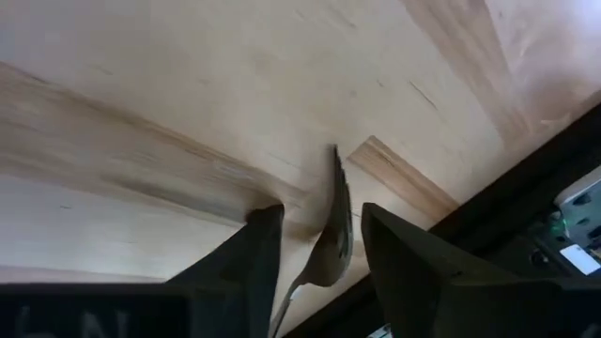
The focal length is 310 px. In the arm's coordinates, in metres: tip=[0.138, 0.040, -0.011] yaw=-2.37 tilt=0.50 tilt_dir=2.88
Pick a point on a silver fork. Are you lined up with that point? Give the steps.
Silver fork: pixel (330, 239)
Where the gripper would land: (328, 217)
Offset right in the image: about -0.001 m
Offset up in the image: about -0.004 m
Image right, in the arm's axes = (cos(yaw), sin(yaw)) = (cos(-2.37), sin(-2.37)) = (-0.717, -0.697)
Image up, in the arm's axes = (-sin(yaw), cos(yaw)) = (0.697, -0.717)
Move = offset right * image right + offset up * image up = -0.001 * (-0.717, -0.697) + (-0.004) * (0.697, -0.717) = (-0.002, 0.004) m
Goal = tip + move = (0.138, 0.040) + (-0.002, 0.004) = (0.136, 0.044) m
Length of the move = sqrt((-0.002)^2 + 0.004^2) = 0.004 m
Lined up (within 0.02 m)? 0.004 < 0.02, so yes
